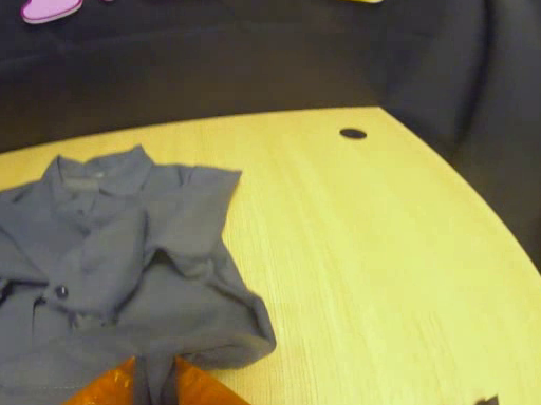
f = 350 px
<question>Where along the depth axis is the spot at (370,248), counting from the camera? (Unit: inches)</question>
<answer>Looks like 15.9 inches.</answer>
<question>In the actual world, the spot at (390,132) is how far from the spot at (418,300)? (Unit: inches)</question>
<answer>It's about 17.8 inches.</answer>
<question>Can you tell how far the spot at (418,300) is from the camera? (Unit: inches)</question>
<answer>Roughly 13.2 inches.</answer>
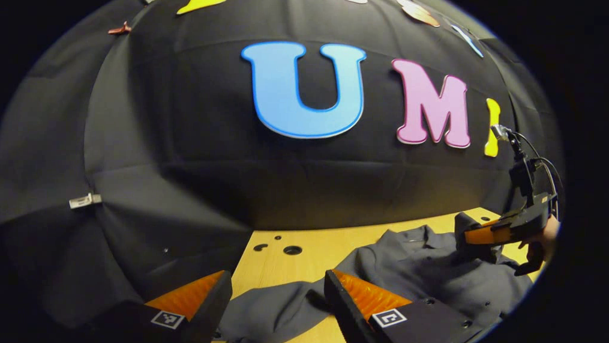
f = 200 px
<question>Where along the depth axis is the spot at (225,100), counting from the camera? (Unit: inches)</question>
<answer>Looks like 16.8 inches.</answer>
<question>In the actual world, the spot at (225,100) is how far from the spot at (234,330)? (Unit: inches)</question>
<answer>It's about 21.8 inches.</answer>
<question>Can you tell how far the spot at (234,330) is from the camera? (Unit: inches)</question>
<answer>Roughly 7.3 inches.</answer>
